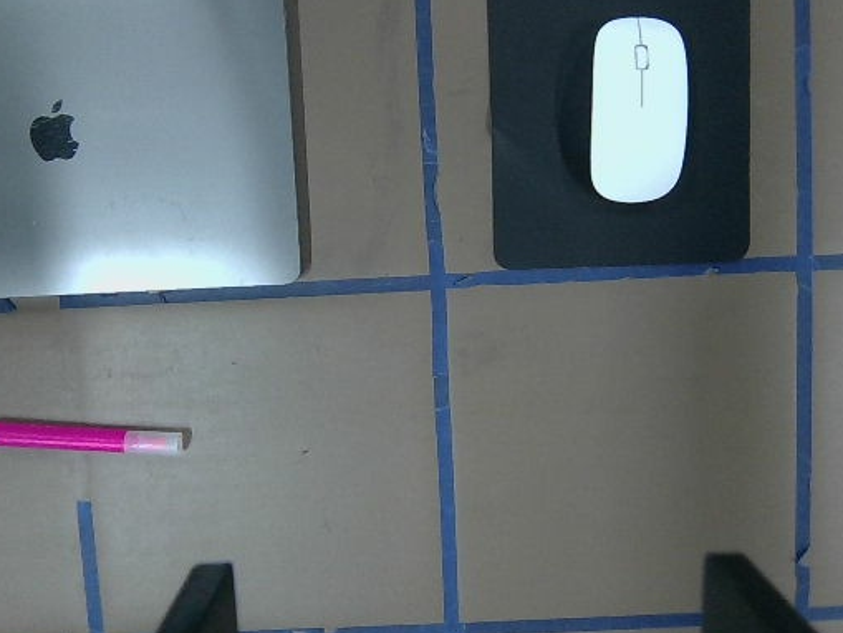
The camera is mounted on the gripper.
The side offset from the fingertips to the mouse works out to five inches to the right.
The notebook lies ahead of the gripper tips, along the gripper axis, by fourteen inches.
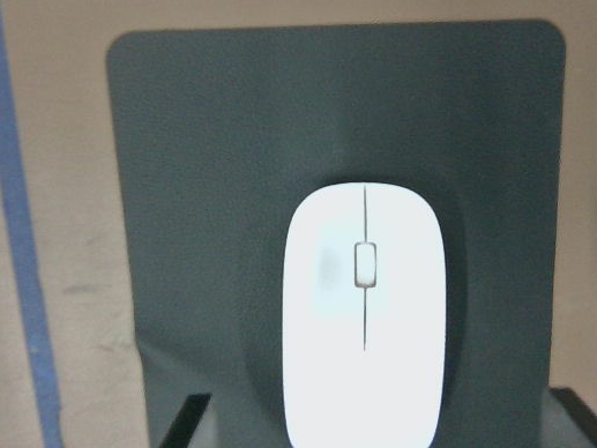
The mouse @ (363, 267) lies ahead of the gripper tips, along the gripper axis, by one inch.
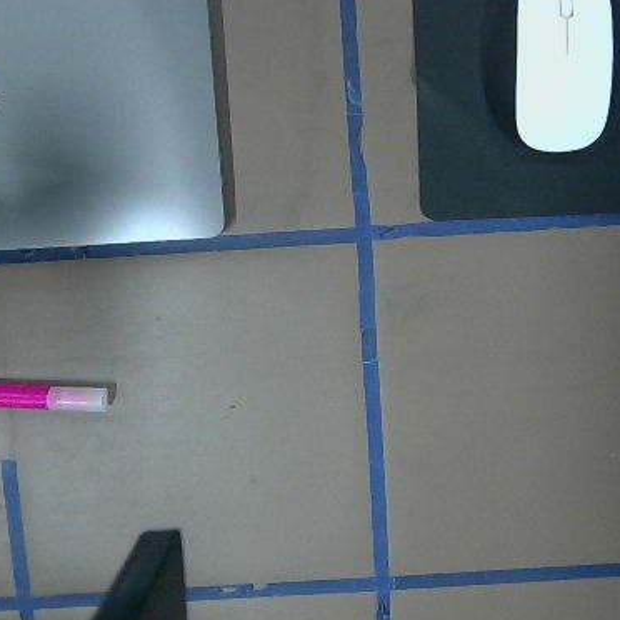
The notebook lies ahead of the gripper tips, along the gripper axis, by fourteen inches.
